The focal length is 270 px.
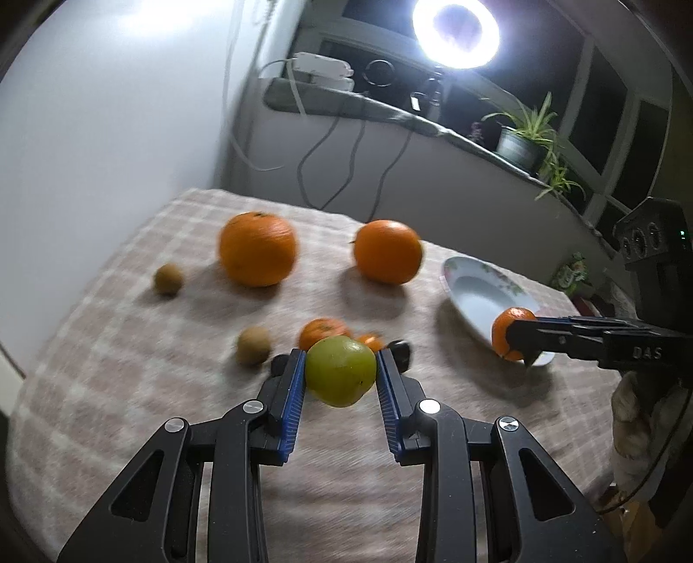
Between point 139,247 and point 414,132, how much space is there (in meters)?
0.591

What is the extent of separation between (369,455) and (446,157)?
2.160 ft

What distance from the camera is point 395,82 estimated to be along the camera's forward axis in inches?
41.44

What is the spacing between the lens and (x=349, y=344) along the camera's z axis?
0.114 metres

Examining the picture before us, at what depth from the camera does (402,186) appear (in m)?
0.625

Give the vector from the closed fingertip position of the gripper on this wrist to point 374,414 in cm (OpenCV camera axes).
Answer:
(2.3, 5.0, 3.4)

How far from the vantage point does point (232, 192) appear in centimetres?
61.9

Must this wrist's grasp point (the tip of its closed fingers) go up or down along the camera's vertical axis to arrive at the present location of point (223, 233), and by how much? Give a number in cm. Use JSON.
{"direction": "up", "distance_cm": 8.1}

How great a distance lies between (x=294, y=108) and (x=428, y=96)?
1.266 feet

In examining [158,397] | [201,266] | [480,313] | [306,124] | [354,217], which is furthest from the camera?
[354,217]

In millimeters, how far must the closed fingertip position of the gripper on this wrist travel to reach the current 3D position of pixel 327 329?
48

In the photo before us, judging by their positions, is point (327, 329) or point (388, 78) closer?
point (327, 329)

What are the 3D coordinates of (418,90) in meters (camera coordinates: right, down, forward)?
(0.215, -0.552, 0.573)

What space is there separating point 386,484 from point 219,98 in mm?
581

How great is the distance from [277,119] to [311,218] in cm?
34.0

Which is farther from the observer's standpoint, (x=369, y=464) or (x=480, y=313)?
(x=480, y=313)

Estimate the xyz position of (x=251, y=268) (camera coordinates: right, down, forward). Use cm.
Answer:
(-7.2, -1.6, 20.6)

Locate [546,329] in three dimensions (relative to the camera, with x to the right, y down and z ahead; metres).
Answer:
(0.125, 0.025, 0.126)

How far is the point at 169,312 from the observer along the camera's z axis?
17.6 centimetres

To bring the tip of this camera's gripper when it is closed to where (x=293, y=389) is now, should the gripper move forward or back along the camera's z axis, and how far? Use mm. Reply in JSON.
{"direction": "back", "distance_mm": 39}

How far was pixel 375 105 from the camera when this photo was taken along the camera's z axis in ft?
1.633

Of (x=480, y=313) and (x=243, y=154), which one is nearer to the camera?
(x=480, y=313)

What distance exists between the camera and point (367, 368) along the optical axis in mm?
109

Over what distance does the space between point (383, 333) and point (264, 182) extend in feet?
1.727

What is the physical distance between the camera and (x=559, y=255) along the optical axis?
2.506 ft

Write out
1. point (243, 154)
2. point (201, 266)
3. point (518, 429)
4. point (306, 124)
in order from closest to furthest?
point (518, 429) < point (201, 266) < point (306, 124) < point (243, 154)

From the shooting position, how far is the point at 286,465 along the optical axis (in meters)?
0.122
